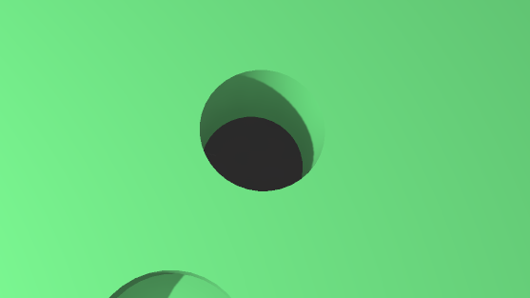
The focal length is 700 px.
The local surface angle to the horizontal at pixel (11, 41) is 0 deg.
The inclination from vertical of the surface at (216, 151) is 90 deg.
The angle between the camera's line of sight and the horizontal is 75 deg.
